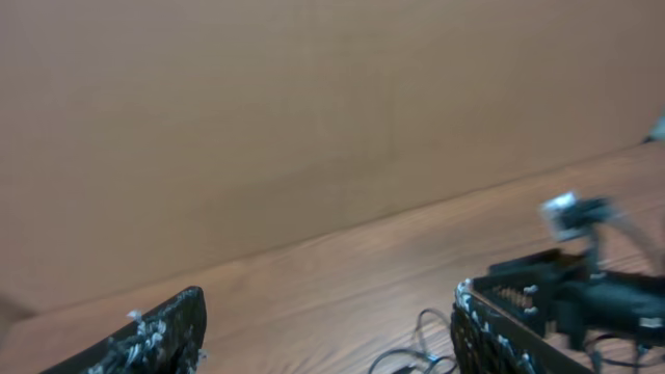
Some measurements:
How much more remote from the camera is the spot at (x=521, y=60) than the spot at (x=509, y=272)?
Answer: 273 mm
camera to the spot at (x=94, y=114) longer than camera to the spot at (x=175, y=257)? True or false?
Answer: False
Work out how far the spot at (x=567, y=232) is from the camera's viewpoint.
Answer: 306 mm
how far away is the spot at (x=258, y=332) from the camera in this shot
Answer: 645 mm
Report the depth value at the spot at (x=290, y=34).
Answer: 480 mm
How much is the distance from the spot at (x=290, y=34) to the spot at (x=94, y=114)?
Answer: 309 mm
Give me the direct distance from the spot at (x=509, y=272) to the spot at (x=567, y=232).
Answer: 65 mm
